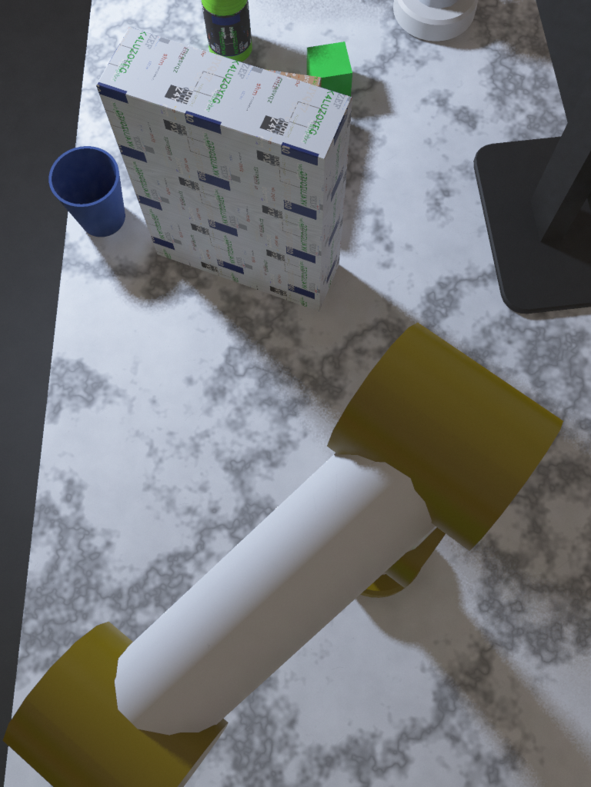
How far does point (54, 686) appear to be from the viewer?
0.36 meters

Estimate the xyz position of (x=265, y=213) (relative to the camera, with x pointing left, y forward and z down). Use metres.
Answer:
(0.027, 0.752, -0.167)

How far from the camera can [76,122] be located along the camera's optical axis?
2043 millimetres

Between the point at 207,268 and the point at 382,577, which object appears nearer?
the point at 382,577

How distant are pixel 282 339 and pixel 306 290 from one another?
0.207 feet

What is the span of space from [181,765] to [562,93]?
0.79 metres

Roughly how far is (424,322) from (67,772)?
0.65 m

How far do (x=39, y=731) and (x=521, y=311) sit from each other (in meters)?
0.70

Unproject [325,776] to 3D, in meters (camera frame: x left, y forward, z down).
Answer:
(-0.028, 0.762, 0.359)

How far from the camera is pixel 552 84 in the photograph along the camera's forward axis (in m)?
1.00

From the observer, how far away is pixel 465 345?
897 mm

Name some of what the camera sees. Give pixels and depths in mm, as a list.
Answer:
- cube (331, 67): 961 mm
- box (232, 164): 695 mm

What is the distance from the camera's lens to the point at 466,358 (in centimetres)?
35.4

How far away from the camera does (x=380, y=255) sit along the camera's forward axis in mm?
933

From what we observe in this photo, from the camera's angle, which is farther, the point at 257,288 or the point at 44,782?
the point at 257,288

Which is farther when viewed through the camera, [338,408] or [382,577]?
[338,408]

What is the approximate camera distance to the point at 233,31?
968 millimetres

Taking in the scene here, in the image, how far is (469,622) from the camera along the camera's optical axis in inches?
31.66
